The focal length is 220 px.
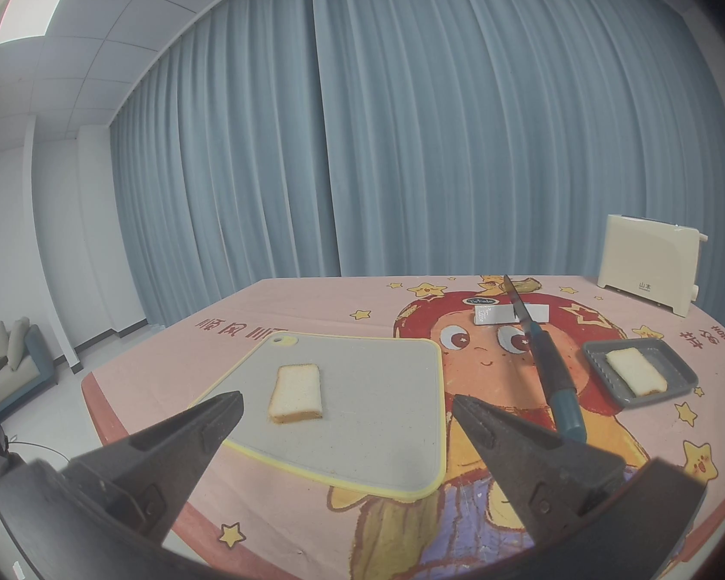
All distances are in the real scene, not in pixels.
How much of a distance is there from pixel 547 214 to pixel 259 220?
148.6cm

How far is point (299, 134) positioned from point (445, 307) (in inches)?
43.33

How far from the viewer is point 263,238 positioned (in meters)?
1.264

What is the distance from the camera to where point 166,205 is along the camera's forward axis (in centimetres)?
144.0

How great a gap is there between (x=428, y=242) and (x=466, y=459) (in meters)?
0.941

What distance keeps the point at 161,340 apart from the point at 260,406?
33.7cm

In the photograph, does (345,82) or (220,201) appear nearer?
(345,82)

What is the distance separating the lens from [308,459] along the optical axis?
0.479 ft

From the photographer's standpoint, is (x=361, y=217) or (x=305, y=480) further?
(x=361, y=217)

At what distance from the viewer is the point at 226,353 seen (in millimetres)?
301

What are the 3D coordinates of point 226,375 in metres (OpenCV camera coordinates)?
(-0.171, 0.111, 0.246)

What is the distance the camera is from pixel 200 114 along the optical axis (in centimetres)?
108.7

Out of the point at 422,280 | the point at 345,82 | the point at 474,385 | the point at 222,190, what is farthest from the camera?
the point at 222,190

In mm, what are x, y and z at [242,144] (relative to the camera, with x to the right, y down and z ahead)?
(-719, -888, 1093)

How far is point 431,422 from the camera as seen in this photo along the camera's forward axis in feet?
0.559

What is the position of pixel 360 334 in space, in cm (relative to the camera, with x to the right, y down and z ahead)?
(-0.3, 6.6, 32.7)

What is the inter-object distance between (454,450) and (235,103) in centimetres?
175.4

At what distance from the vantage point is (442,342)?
28.4 cm

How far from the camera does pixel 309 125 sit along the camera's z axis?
36.04 inches

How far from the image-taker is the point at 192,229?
141.9cm

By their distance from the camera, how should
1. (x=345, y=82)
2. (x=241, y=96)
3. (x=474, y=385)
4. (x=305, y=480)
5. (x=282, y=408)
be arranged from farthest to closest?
1. (x=241, y=96)
2. (x=345, y=82)
3. (x=474, y=385)
4. (x=282, y=408)
5. (x=305, y=480)

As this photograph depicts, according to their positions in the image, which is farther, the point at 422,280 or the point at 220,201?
the point at 220,201

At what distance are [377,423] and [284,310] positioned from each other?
329 mm
